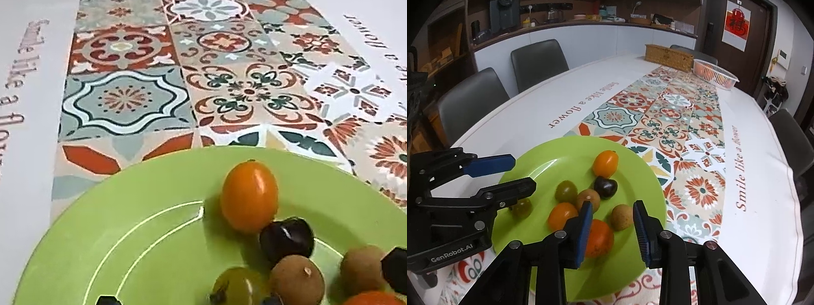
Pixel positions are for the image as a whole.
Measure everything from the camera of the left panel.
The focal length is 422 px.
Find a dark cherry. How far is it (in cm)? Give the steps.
Position in the image: (285, 240)
Opposite edges: (259, 248), (313, 233)
Span in pixels = √((313 - 259)² + (248 - 233)²) = 56 px
Actual span ≈ 2.8 cm
Distance = focal length · actual span / span in pixels = 422 · 2.8 / 56 = 21.1 cm
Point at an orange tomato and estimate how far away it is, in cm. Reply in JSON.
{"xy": [250, 195], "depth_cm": 20.9}
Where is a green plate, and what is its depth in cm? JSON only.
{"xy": [85, 277], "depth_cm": 19.4}
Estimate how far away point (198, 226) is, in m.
0.227
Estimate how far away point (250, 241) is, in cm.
22.3
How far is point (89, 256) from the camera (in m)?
0.201
